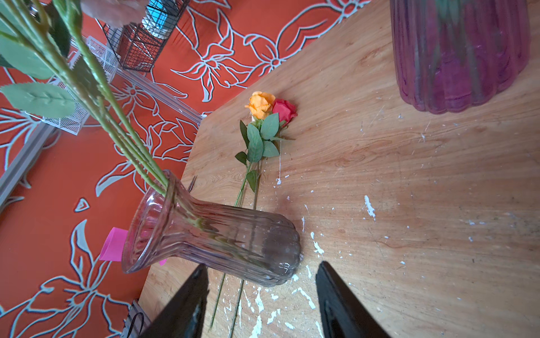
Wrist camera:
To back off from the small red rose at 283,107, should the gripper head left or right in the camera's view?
Left.
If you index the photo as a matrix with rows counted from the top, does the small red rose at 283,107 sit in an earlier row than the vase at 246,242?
Yes.
